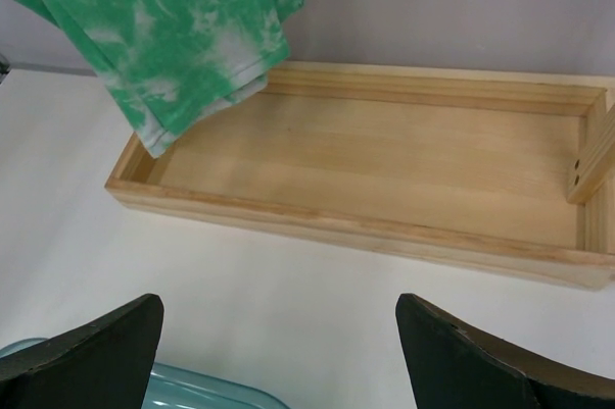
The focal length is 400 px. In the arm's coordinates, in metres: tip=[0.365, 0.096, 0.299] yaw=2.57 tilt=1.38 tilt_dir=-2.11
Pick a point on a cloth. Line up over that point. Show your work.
Cloth: at (176, 61)
Where the gripper would land: (333, 404)
Offset right in the image ≈ -0.106 m
Offset up in the image ≈ 0.256 m
Image right, in the arm's axes = (cos(yaw), sin(yaw)) = (cos(2.57), sin(2.57)) = (-0.841, 0.541)
Image up, in the arm's axes = (-sin(yaw), cos(yaw)) = (-0.541, -0.841)
Move = offset right × image right + offset up × image up = -0.106 × (-0.841, 0.541) + 0.256 × (-0.541, -0.841) = (-0.049, -0.273) m
New position = tip + move = (0.365, 0.096) + (-0.049, -0.273) = (0.316, -0.177) m
Distance to move = √((-0.049)² + (-0.273)²) = 0.277 m
Already lined up (within 0.02 m)? 0.277 ≥ 0.02, so no
